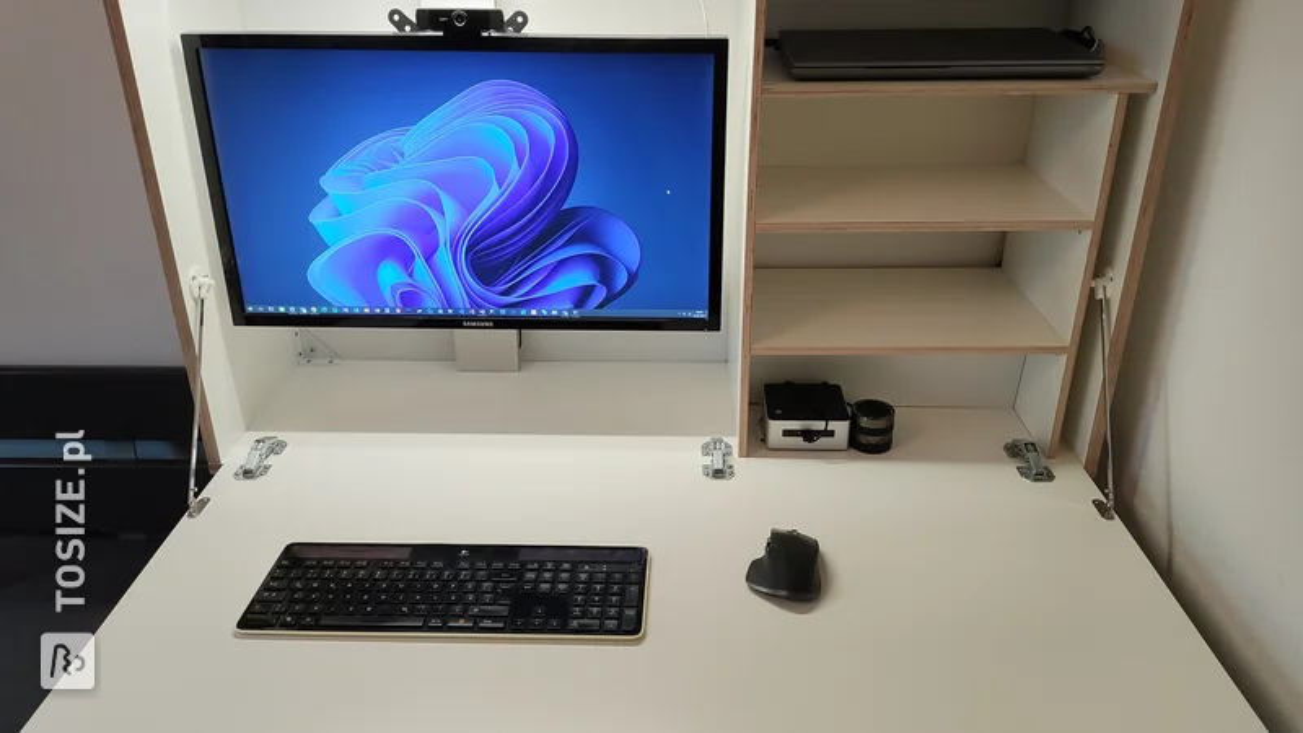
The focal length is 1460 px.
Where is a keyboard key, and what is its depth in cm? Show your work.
Pixel: (370, 623)
Edges: (316, 623), (424, 623)
Apparent span = 424 - 316 = 108 px
Real span ≈ 11.6 cm
Depth = focal length * real span / apparent span = 1460 * 11.6 / 108 = 156.8 cm
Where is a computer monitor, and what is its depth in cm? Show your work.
Pixel: (466, 181)
Edges: (207, 166), (720, 191)
Apparent span = sqrt((720 - 207)^2 + (191 - 166)^2) = 514 px
Real span ≈ 63.2 cm
Depth = focal length * real span / apparent span = 1460 * 63.2 / 514 = 179.5 cm
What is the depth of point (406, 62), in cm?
173.3
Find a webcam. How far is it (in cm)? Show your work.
Pixel: (461, 21)
Edges: (417, 20), (505, 23)
Apparent span = sqrt((505 - 417)^2 + (23 - 20)^2) = 88 px
Real span ≈ 10.4 cm
Depth = focal length * real span / apparent span = 1460 * 10.4 / 88 = 172.5 cm
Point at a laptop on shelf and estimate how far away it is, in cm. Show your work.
Pixel: (935, 54)
Edges: (782, 54), (1101, 57)
Apparent span = sqrt((1101 - 782)^2 + (57 - 54)^2) = 319 px
Real span ≈ 37.0 cm
Depth = focal length * real span / apparent span = 1460 * 37.0 / 319 = 169.3 cm
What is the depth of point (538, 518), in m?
1.74
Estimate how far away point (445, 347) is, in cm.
211.9
